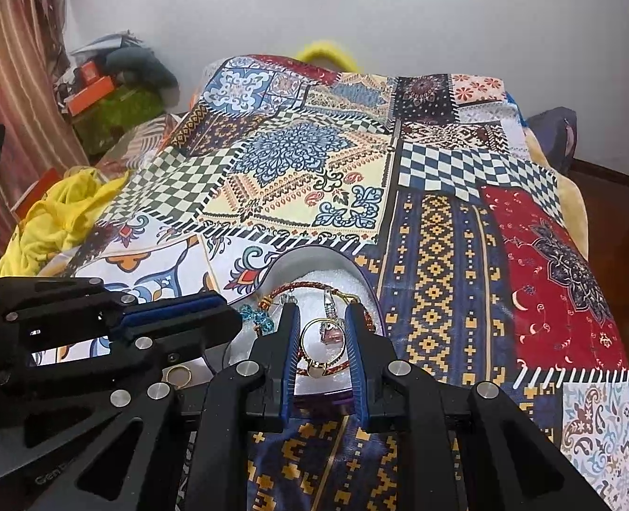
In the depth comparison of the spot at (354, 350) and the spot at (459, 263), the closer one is the spot at (354, 350).
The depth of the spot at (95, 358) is 75 mm.
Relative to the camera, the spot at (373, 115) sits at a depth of 495 mm.
